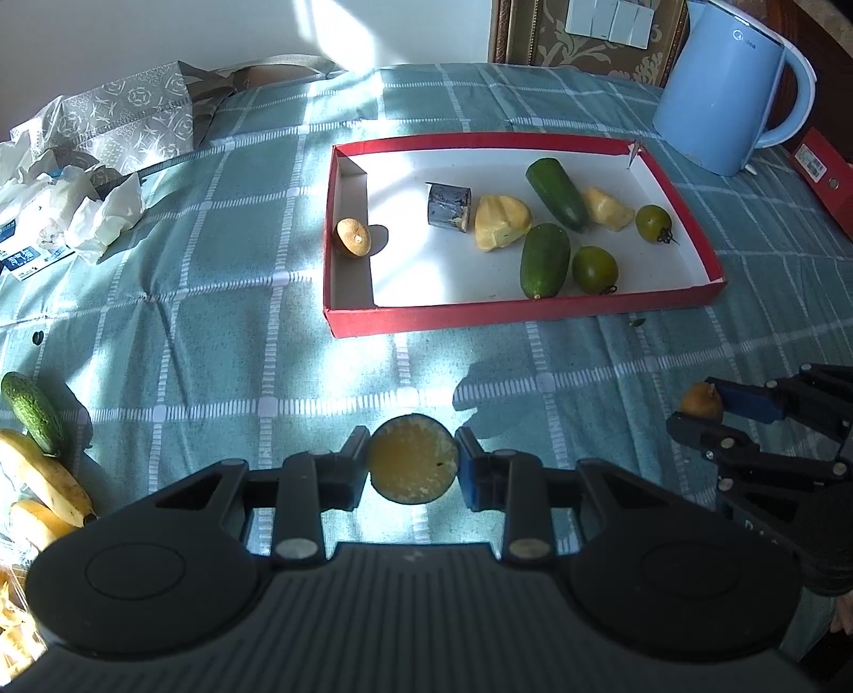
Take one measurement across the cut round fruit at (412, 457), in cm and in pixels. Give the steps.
Actual size: about 3.1 cm
Edge pixels: (412, 413), (412, 505)
Size in pixels = 505 - 413 = 92 px
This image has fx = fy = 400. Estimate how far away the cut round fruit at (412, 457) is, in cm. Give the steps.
Depth = focal length * actual size / size in pixels = 400 * 3.1 / 92 = 13.5 cm
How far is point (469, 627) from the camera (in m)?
0.044
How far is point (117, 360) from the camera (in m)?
0.256
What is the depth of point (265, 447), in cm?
22.5
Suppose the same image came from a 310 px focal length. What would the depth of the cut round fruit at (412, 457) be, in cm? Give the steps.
Depth = focal length * actual size / size in pixels = 310 * 3.1 / 92 = 10.4 cm
